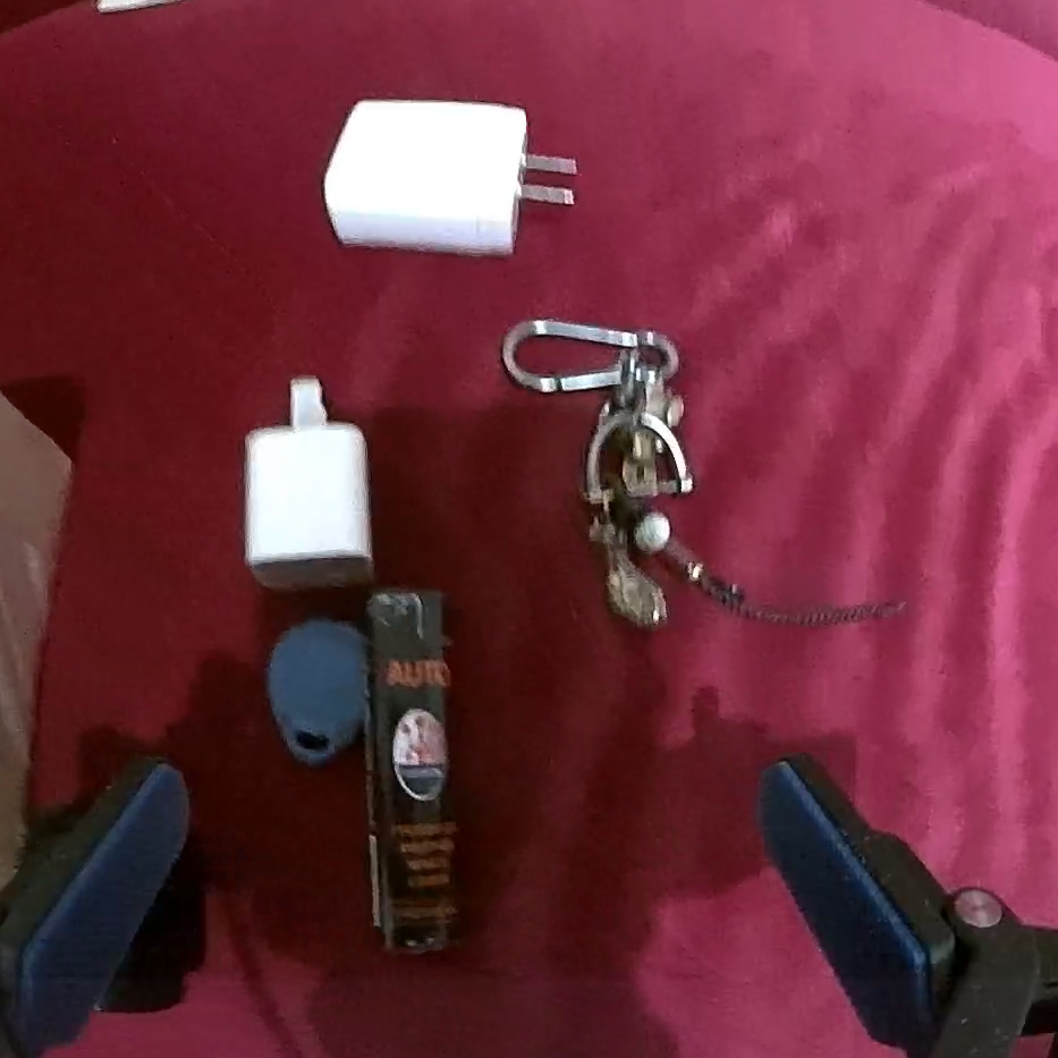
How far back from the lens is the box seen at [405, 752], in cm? 14.1 centimetres
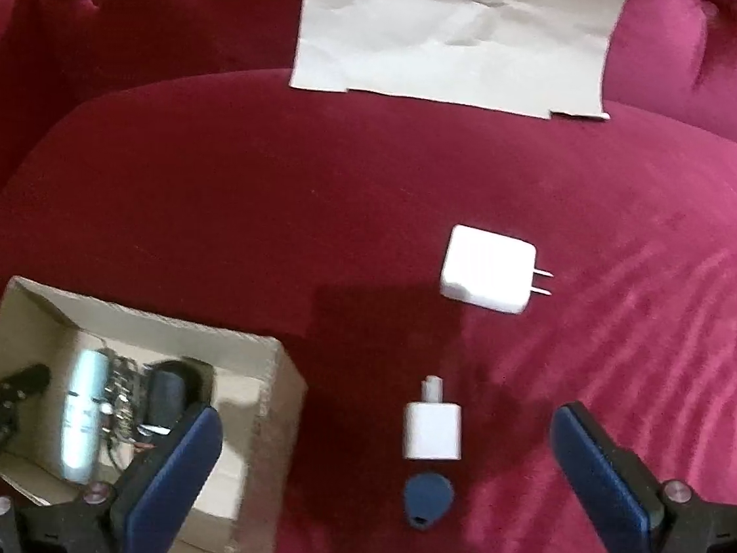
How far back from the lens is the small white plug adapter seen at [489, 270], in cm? 23.3 centimetres
